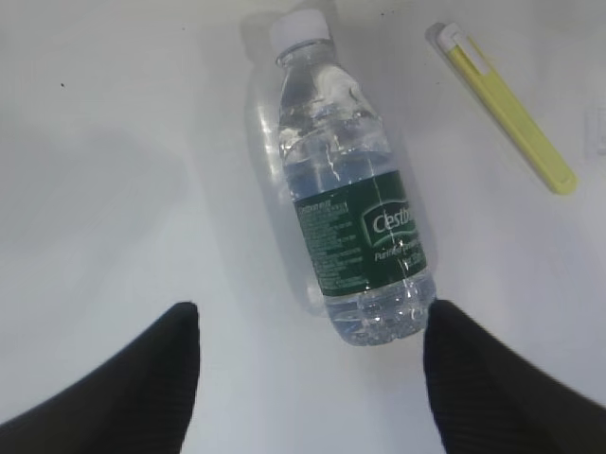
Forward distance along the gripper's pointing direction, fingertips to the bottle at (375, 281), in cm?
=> 10.0 centimeters
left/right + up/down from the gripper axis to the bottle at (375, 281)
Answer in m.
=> Right by 0.033 meters; down by 0.042 meters
